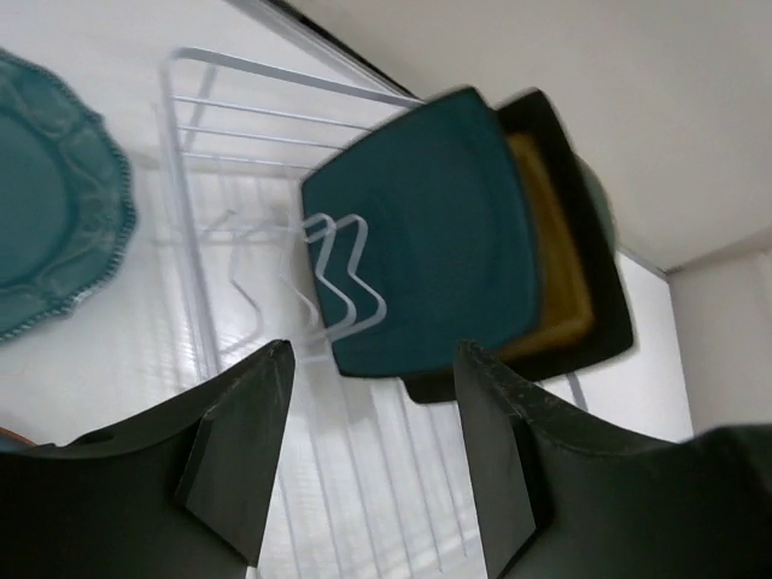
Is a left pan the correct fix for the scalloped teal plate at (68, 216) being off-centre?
yes
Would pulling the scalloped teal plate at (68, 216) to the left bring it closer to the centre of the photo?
no
